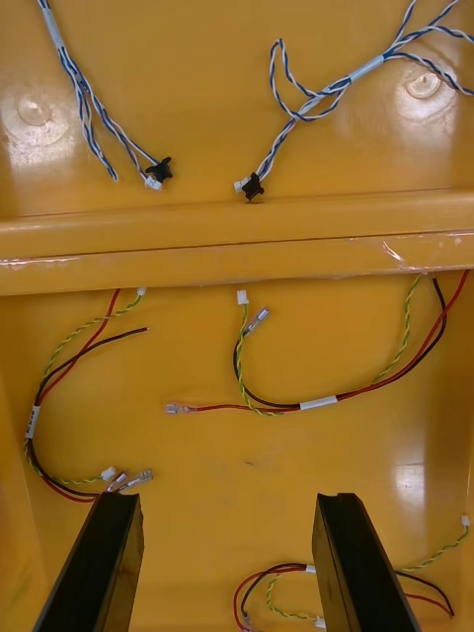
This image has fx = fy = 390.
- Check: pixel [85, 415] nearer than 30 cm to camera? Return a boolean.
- True
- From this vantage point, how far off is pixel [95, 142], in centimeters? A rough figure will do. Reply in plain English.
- It's 21 cm away.
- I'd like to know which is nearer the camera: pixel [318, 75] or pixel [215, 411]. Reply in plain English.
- Pixel [318, 75], I think.
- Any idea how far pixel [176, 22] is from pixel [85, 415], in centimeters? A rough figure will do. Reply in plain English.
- Around 23 cm.
